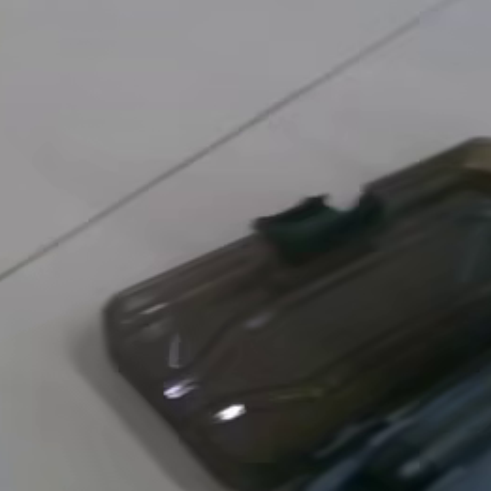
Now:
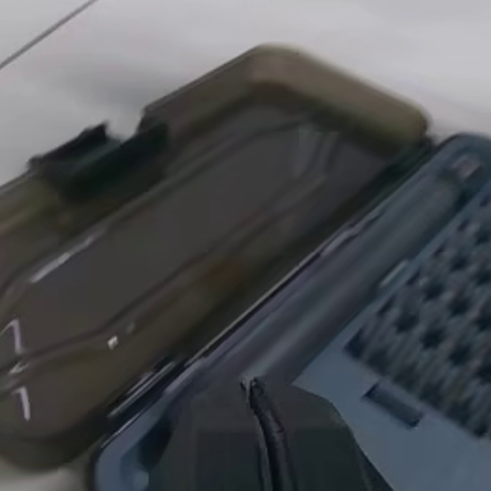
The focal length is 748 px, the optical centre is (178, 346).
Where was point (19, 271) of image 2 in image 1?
[242, 318]
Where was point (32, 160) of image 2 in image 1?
[257, 221]
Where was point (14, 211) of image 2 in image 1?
[241, 265]
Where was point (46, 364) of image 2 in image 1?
[259, 402]
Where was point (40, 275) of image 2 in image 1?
[256, 323]
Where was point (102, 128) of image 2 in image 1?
[322, 199]
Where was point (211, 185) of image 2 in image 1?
[420, 262]
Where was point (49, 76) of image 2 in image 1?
[276, 146]
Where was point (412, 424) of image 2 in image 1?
out of view
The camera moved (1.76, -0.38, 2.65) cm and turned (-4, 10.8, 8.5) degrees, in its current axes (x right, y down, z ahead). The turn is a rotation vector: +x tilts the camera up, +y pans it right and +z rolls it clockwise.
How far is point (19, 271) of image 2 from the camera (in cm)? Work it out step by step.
In image 1: (242, 318)
Lens distortion: small
With the camera's turn undone = (242, 318) rotated by (4, -10.8, -8.5) degrees = (92, 267)
Disparity in x = 92 − 19 = 73 px
Pixels from centre = 92 − 178 = -86 px
Depth = (focal length × move right − pixels from centre × move ahead) ÷ disparity = (748 × 1.76 − (-86) × 2.65) ÷ 73 = (1316.48 − (-227.9)) ÷ 73 = 1544.38 ÷ 73 = 21.2 cm
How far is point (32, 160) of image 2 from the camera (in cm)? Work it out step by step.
In image 1: (257, 221)
Lens distortion: small
With the camera's turn undone = (257, 221) rotated by (4, -10.8, -8.5) degrees = (93, 167)
Disparity in x = 93 − 32 = 61 px
Pixels from centre = 93 − 178 = -85 px
Depth = (focal length × move right − pixels from centre × move ahead) ÷ disparity = (748 × 1.76 − (-85) × 2.65) ÷ 61 = (1316.48 − (-225.25)) ÷ 61 = 1541.73 ÷ 61 = 25.3 cm
